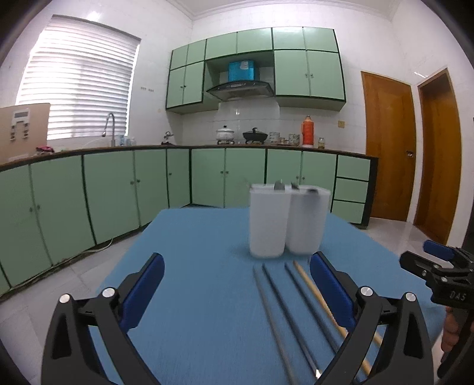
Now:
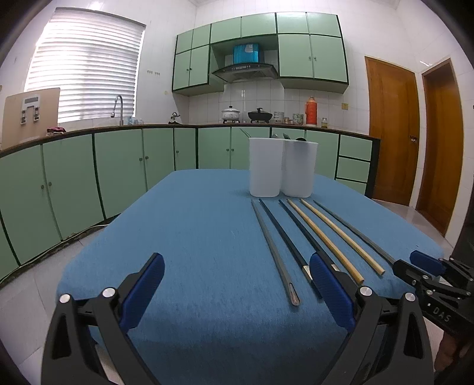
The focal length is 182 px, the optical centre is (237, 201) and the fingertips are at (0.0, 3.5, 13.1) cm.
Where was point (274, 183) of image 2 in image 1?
[278, 242]
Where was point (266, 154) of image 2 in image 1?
[270, 210]
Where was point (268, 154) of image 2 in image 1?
[272, 210]
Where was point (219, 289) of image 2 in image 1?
out of view
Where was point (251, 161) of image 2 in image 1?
[251, 214]
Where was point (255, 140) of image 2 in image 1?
[258, 194]
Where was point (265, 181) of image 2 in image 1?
[268, 239]
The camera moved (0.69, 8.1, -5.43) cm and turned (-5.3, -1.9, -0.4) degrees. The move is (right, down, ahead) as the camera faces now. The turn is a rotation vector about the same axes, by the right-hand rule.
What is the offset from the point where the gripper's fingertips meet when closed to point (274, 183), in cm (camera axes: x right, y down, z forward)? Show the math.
Same point in image 1: (278, 242)
Lens distortion: small
With the camera's turn undone = (278, 242) rotated by (5.3, 1.9, 0.4) degrees = (283, 225)
Parallax in y = 225 − 183 = 42 px
Pixels from centre = 225 − 201 = 24 px
Depth = (focal length × move down − pixels from centre × move ahead) / parallax = (182 × 8.1 − 24 × (-5.43)) / 42 = (1474.2 − (-130.32)) / 42 = 1604.52 / 42 = 38.2 cm
Right of the camera ≈ 7.9 cm
Down from the camera ≈ -3.9 cm
From the fingertips = (right, down, depth) − fingertips = (7.9, -3.9, 38.2) − (0.0, 3.5, 13.1) = (7.9, -7.4, 25.1) cm
If I closed now, would that point be between the fingertips? no
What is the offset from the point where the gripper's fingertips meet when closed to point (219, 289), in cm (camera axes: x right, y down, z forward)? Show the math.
Same point in image 1: out of view, so can't triangulate
Depth by eye ≈ 14.6 cm
Right of the camera ≈ -1.5 cm
Down from the camera ≈ 7.6 cm
From the fingertips = (right, down, depth) − fingertips = (-1.5, 7.6, 14.6) − (0.0, 3.5, 13.1) = (-1.5, 4.1, 1.5) cm
If I closed now, would that point be between the fingertips? no
